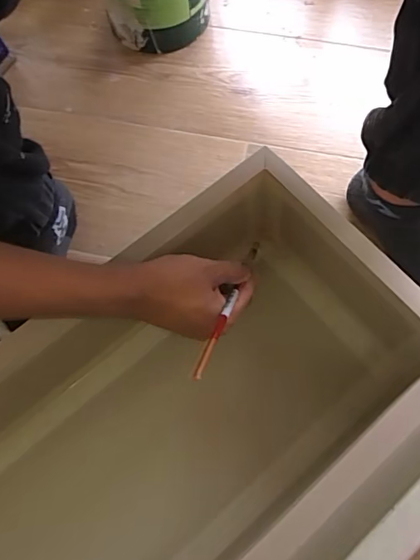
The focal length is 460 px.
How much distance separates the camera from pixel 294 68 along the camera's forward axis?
0.689 m

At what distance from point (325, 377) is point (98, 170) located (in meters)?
0.404

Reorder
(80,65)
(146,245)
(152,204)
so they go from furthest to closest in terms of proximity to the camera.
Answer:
1. (80,65)
2. (152,204)
3. (146,245)

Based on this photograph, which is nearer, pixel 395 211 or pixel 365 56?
pixel 395 211

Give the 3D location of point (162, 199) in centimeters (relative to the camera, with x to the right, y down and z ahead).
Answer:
(-6.4, -11.2, 62.7)

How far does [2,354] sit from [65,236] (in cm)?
18.3

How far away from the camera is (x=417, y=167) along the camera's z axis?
16.86 inches

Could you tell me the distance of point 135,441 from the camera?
523mm

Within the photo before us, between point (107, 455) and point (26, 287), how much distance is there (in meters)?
0.266

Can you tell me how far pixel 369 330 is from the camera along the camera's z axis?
1.651 ft

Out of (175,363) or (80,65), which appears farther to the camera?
(80,65)

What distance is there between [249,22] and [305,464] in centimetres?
65.3

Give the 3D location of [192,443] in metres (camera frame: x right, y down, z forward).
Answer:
(-0.017, 0.168, 0.519)

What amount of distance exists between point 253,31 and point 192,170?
10.89 inches

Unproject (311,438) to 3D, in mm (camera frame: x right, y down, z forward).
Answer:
(109, 164, 514)

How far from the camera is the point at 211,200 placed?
44.4 cm

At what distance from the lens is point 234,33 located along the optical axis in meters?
0.698

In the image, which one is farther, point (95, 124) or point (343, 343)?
point (95, 124)

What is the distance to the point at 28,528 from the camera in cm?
52.9

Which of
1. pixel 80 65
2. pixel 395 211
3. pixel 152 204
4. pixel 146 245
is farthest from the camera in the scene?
pixel 80 65

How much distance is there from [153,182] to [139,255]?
23.2cm

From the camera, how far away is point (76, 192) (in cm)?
63.1

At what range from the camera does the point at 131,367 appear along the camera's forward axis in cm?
54.0
